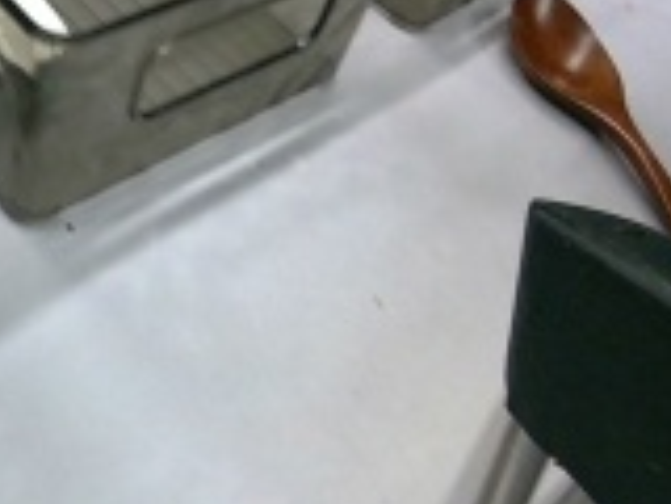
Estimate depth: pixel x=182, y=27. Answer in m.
0.243 meters.
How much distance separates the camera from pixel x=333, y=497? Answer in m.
Around 0.252 meters.
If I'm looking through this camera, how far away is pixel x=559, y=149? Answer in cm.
Maybe 37.8 centimeters.
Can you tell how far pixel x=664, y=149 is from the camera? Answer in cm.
Its depth is about 39.9 centimeters.
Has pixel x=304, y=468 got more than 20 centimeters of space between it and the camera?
yes
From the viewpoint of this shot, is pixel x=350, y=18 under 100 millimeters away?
no
